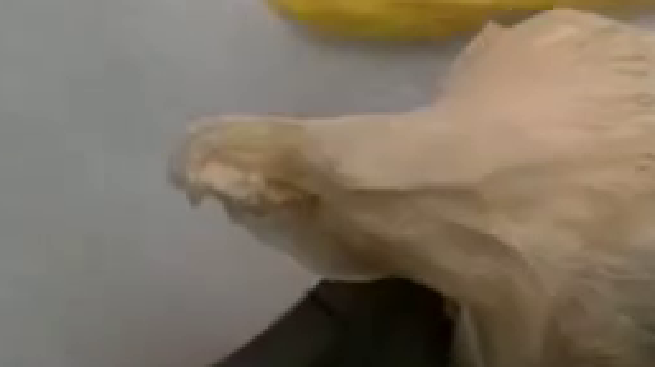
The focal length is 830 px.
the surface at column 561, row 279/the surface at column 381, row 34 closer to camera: The surface at column 561, row 279
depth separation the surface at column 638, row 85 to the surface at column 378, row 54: 0.099 m
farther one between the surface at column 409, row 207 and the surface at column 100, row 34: The surface at column 100, row 34
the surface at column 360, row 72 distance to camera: 0.184 m
